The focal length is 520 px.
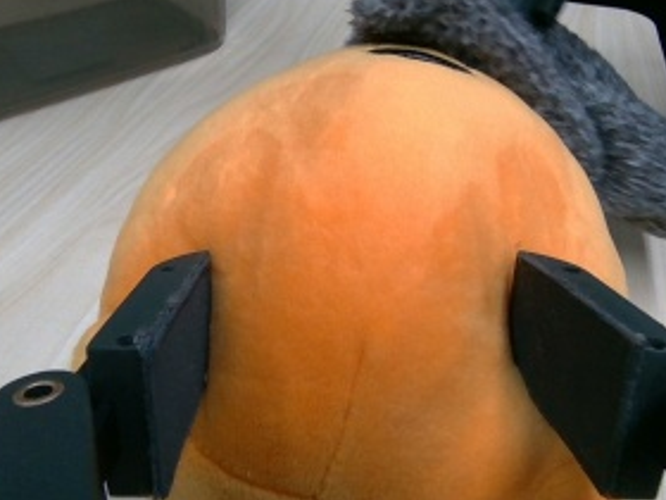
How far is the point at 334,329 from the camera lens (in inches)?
3.40

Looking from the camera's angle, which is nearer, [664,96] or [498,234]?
[498,234]

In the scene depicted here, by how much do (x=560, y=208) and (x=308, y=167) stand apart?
0.171ft

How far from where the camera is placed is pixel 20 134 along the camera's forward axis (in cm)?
26.8

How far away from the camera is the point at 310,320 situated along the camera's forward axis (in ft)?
0.286

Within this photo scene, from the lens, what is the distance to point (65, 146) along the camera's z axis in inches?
10.29

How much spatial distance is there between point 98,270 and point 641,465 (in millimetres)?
193

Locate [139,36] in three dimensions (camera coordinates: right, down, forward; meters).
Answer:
(-0.113, -0.124, 0.298)

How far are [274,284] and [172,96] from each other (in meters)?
0.243

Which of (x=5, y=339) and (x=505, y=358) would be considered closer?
(x=505, y=358)

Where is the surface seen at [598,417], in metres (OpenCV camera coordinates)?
(0.035, 0.022, 0.069)

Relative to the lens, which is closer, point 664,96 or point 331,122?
point 331,122

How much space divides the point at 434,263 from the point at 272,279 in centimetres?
2.8

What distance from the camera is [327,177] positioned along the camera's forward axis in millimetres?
91

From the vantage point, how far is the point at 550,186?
10.4 centimetres

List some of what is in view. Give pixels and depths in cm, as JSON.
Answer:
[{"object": "plush", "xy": [365, 282], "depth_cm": 8.6}]

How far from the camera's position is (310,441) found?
3.45 inches

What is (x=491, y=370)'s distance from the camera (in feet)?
0.281
